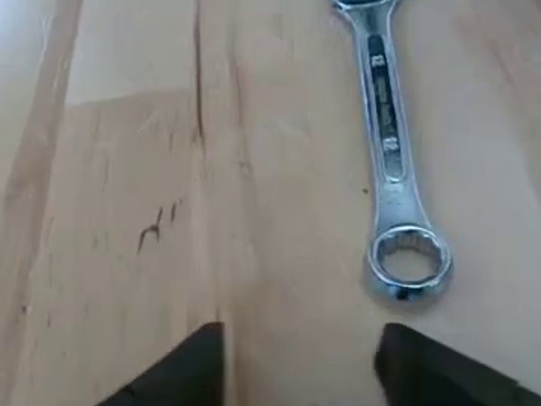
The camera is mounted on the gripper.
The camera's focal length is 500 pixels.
L/R offset from the gripper to the sixth wrench @ 404,231: 0.9 inches to the right.
the sixth wrench @ 404,231 vertical displacement from fingertip boresight, wrist camera: 0.9 inches up.
